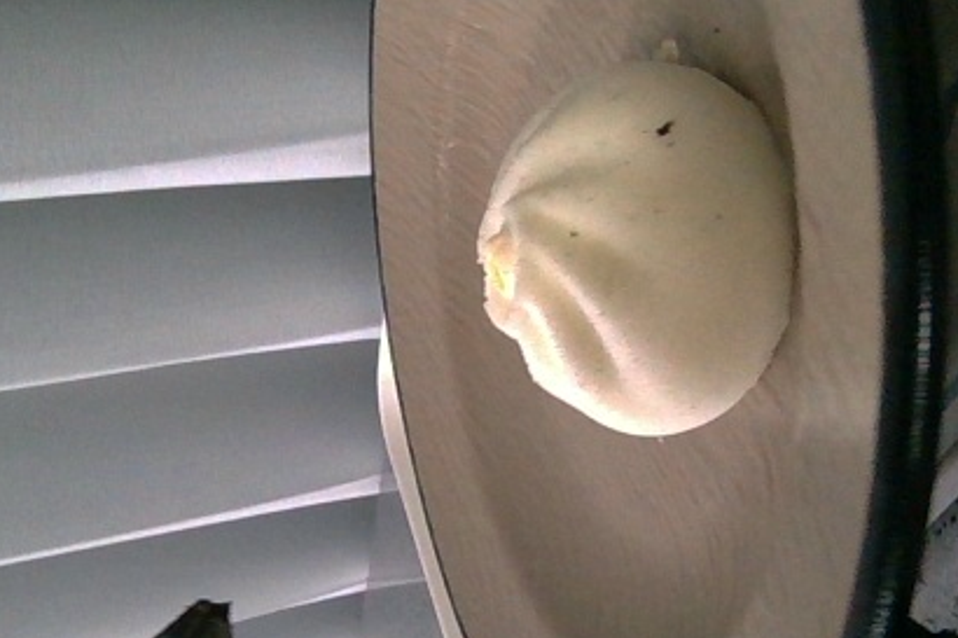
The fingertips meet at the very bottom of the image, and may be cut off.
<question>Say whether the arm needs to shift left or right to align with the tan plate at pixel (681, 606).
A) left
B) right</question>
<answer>B)</answer>
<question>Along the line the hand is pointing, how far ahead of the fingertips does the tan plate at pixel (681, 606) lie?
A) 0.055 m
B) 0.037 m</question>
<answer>A)</answer>
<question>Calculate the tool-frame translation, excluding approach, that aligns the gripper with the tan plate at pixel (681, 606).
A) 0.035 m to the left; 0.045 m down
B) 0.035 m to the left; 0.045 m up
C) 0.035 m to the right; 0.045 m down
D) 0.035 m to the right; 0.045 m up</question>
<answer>C)</answer>
